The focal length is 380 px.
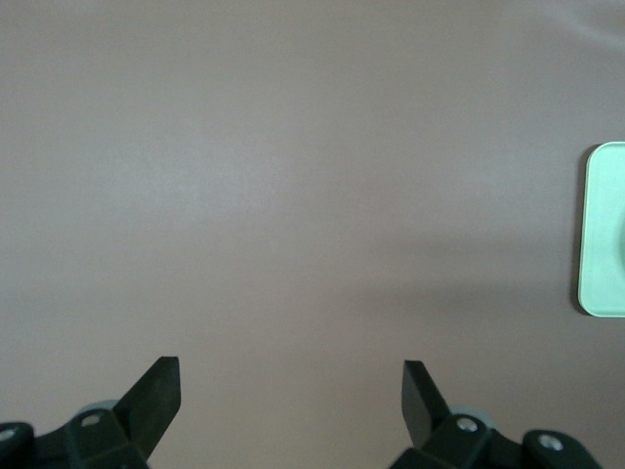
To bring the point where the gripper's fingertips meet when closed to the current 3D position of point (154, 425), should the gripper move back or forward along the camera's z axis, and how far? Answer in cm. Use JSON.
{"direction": "back", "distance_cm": 3.6}

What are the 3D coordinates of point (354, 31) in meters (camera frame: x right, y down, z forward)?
(0.059, -0.309, 0.562)

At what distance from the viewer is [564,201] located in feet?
1.89

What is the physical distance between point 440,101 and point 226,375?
0.54 metres

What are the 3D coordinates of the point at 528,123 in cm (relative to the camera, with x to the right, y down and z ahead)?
(32.2, -17.4, 56.8)

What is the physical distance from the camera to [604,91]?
0.56m

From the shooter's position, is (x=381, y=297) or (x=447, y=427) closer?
(x=447, y=427)

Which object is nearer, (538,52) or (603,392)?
(538,52)

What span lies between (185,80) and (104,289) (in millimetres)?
352

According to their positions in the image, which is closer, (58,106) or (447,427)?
(447,427)

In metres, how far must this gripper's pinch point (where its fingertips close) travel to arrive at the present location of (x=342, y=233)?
0.43

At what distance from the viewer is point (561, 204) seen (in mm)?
576

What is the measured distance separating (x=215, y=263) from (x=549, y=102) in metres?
0.56

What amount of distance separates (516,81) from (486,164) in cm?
13.0

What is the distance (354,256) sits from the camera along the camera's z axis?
58.8cm

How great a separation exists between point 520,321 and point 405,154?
1.045ft

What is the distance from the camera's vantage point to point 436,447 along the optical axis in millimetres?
93

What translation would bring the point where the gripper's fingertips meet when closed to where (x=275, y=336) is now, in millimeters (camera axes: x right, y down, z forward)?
(-53, 93, 436)

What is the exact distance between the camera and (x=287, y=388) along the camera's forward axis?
1.989ft

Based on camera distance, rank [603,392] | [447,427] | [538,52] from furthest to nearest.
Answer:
[603,392] > [538,52] > [447,427]

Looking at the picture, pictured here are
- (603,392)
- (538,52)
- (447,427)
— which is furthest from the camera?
(603,392)

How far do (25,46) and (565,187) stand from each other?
850 millimetres

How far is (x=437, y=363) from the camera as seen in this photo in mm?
598

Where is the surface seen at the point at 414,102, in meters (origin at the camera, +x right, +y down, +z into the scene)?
(0.149, -0.206, 0.569)

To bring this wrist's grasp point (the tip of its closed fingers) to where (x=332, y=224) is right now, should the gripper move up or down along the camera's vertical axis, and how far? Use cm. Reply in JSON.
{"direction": "up", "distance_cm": 8.5}

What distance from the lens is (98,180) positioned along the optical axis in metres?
0.59

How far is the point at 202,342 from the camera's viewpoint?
1.981 feet
